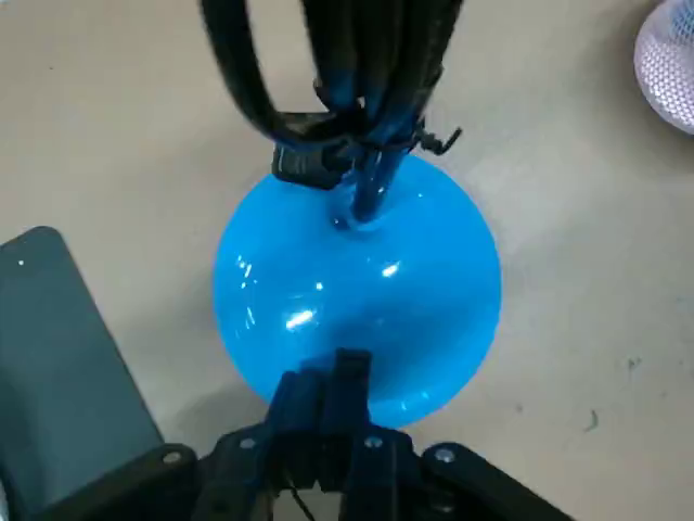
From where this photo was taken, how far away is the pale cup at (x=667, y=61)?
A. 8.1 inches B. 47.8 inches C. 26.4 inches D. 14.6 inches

A

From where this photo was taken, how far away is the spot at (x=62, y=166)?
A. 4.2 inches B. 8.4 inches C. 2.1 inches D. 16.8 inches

B

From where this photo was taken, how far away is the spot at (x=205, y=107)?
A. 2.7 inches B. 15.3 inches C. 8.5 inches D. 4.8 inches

C

